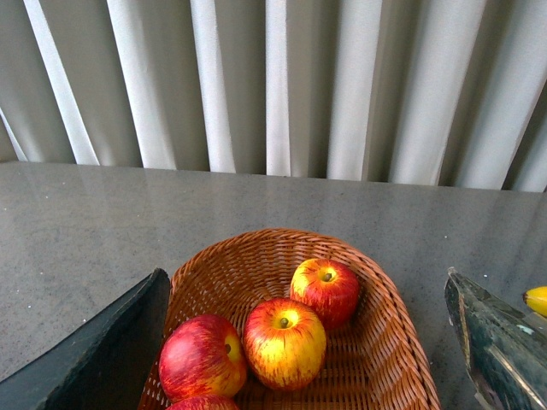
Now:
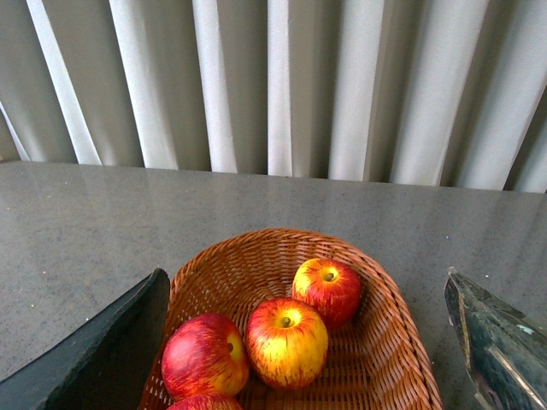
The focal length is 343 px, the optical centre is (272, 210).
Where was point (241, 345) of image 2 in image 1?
[239, 346]
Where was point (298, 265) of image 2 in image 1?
[296, 265]
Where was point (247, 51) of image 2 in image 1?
[245, 51]
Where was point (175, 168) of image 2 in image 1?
[173, 168]
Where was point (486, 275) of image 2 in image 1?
[485, 275]
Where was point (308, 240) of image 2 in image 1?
[306, 240]
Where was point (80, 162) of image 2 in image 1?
[78, 163]
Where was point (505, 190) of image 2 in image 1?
[504, 190]
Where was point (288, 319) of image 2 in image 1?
[286, 320]
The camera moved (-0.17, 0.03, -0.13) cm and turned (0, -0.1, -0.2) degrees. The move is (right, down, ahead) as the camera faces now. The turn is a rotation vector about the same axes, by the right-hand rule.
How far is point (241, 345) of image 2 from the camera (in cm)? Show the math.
Same point in image 1: (239, 346)
Lens distortion: small
Without the rotation = (239, 346) rotated by (0, 0.1, 0.2) degrees = (239, 346)
Shift in x = 239 - 241 = -2 px, too small to triangulate
Depth ~ 28.7 cm
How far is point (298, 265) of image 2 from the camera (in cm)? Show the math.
Same point in image 1: (296, 265)
Lens distortion: small
Without the rotation = (296, 265) rotated by (0, 0.1, 0.2) degrees = (296, 265)
Shift in x = 296 - 298 = -2 px, too small to triangulate
Depth ~ 42.5 cm
